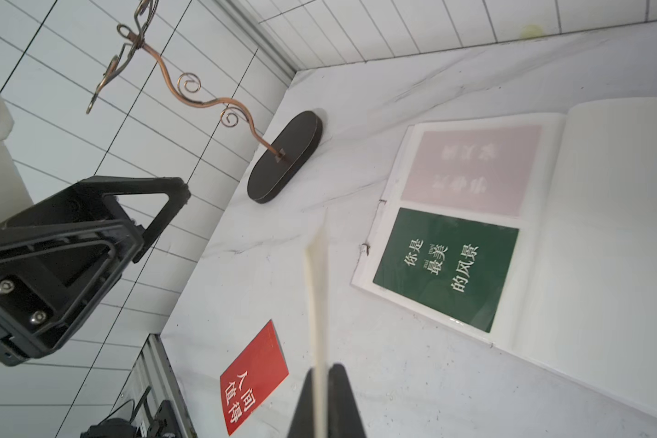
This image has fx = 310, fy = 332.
From the viewpoint of this photo, the green card at x=446, y=259 is thirty-five centimetres away.
The green card at x=446, y=259 has a width of fourteen centimetres.
